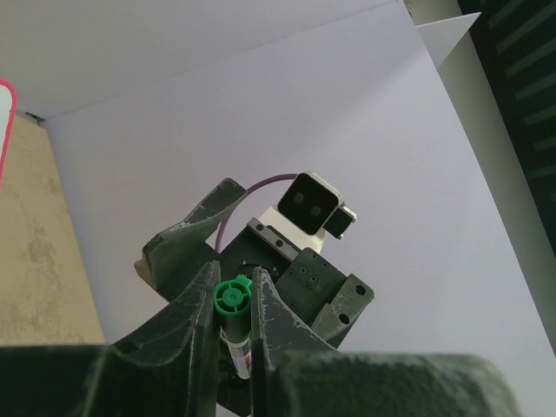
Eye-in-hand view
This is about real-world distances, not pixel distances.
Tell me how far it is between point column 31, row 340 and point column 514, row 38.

2.645 meters.

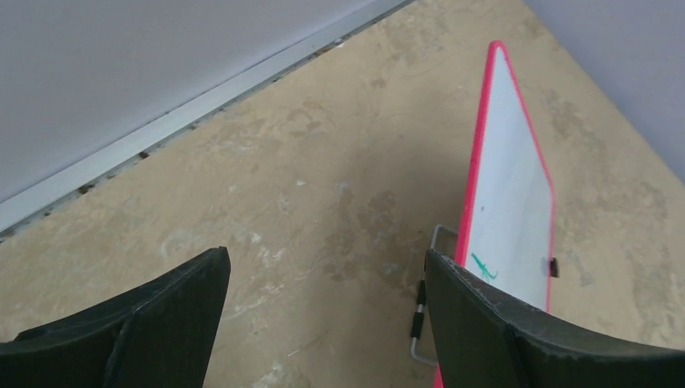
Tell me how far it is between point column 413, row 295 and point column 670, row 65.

0.600 meters.

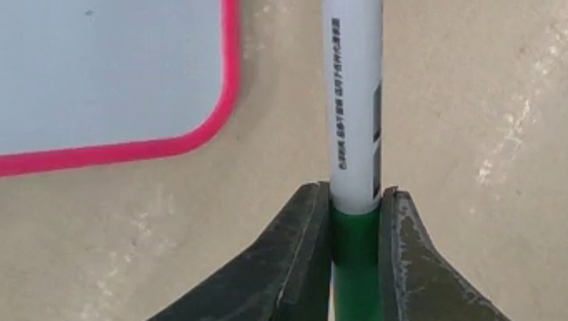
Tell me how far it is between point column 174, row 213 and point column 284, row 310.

0.196 meters.

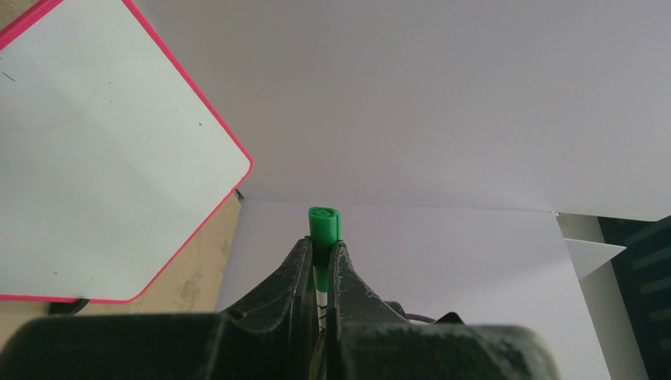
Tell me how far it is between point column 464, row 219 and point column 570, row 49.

0.549 meters.

